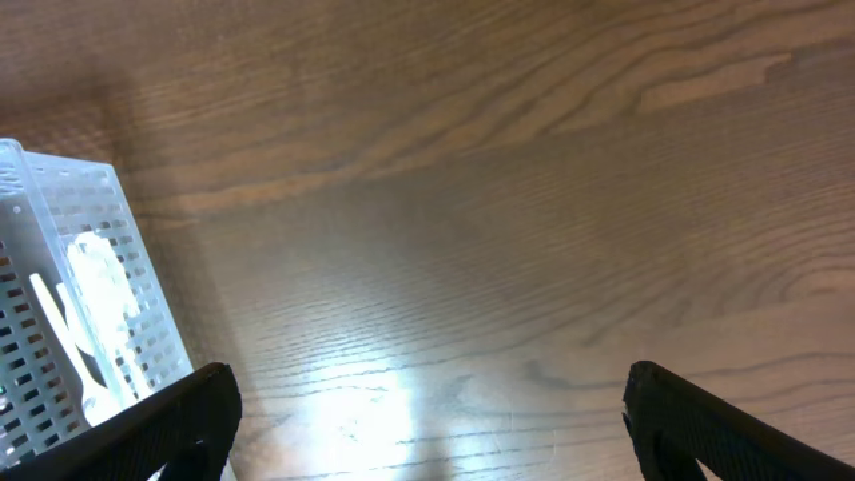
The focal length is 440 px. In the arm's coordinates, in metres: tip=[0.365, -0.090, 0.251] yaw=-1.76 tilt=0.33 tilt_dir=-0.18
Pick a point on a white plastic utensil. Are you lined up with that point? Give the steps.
White plastic utensil: pixel (99, 405)
Spot straight below the gripper: (426, 249)
Gap right in the image ≈ -0.278 m
Gap up in the image ≈ -0.137 m
Image right, in the arm's axes = (cos(yaw), sin(yaw)) = (cos(-1.76), sin(-1.76)) = (-0.188, -0.982)
Image up, in the arm's axes = (-sin(yaw), cos(yaw)) = (0.982, -0.188)
Move = gap right × image right + gap up × image up = -0.278 × (-0.188, -0.982) + (-0.137) × (0.982, -0.188) = (-0.082, 0.299) m
New position = tip + move = (0.365, -0.090) + (-0.082, 0.299) = (0.283, 0.209) m
Length of the move = √((-0.082)² + 0.299²) = 0.310 m
Lined up (within 0.02 m)? 0.310 ≥ 0.02, so no
